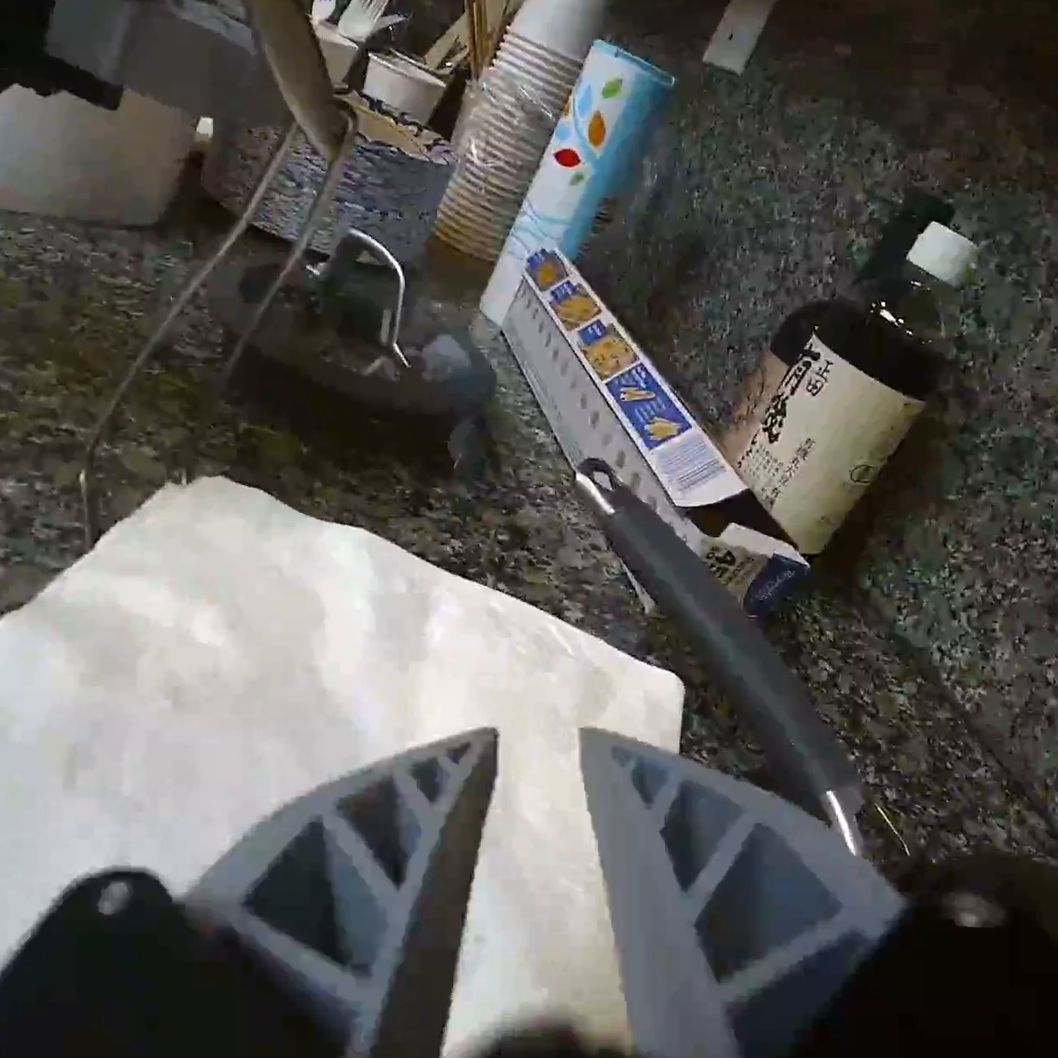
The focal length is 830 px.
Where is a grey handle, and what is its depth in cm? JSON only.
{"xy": [810, 766], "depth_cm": 26.0}
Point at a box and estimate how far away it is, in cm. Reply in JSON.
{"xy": [612, 406], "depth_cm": 43.0}
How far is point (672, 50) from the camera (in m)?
0.793
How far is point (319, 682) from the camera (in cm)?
20.7
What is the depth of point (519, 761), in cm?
21.0
